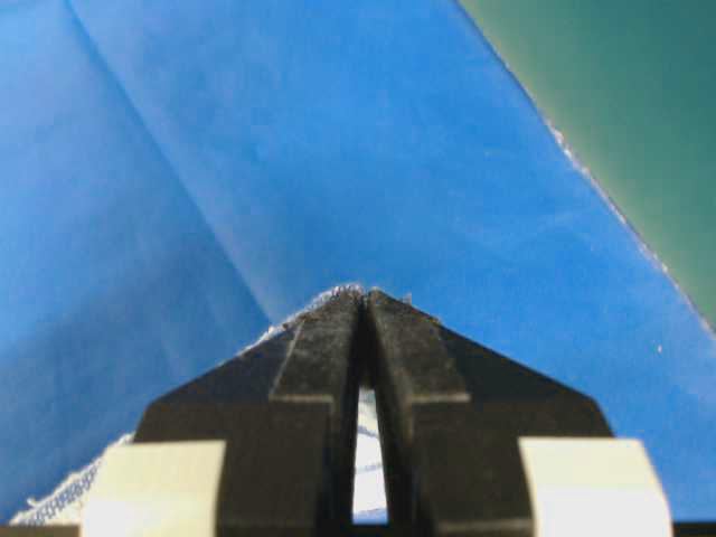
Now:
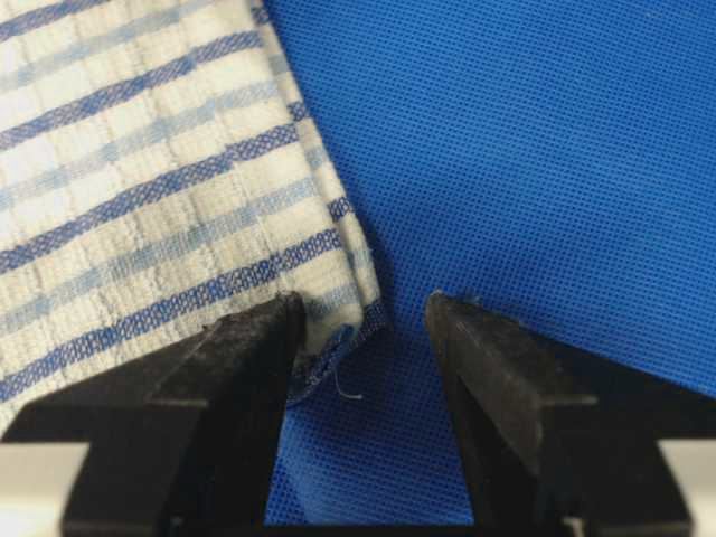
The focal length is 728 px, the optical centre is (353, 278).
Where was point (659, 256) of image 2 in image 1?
[494, 264]
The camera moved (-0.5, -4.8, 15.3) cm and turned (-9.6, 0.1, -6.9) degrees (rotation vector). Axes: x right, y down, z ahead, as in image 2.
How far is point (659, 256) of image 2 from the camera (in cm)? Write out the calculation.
Same point in image 1: (494, 264)
Lens distortion: small
Without the rotation = (494, 264) rotated by (9.6, -0.1, 6.9) degrees = (503, 158)
Disparity in x = 503 − 659 = -156 px
Pixels from centre = 503 − 353 = 150 px
Depth = (focal length × move right − pixels from centre × move ahead) / disparity = (728 × (-0.5) − 150 × 15.3) / (-156) = (-364 − 2295) / (-156) = -2659 / (-156) = 17.0 cm
